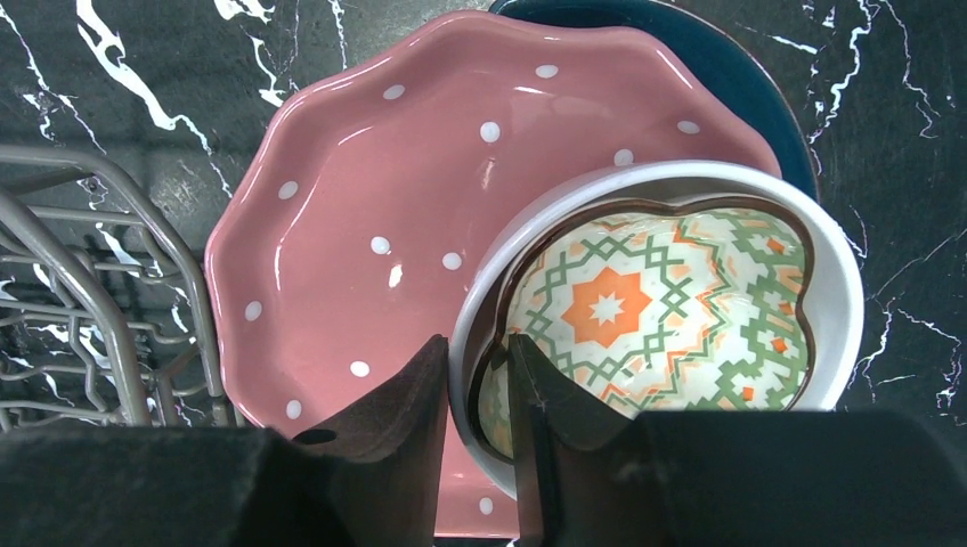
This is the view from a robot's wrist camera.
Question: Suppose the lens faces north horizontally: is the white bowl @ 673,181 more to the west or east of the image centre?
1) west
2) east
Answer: 2

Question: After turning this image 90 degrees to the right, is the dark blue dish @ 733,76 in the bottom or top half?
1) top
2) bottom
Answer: 2

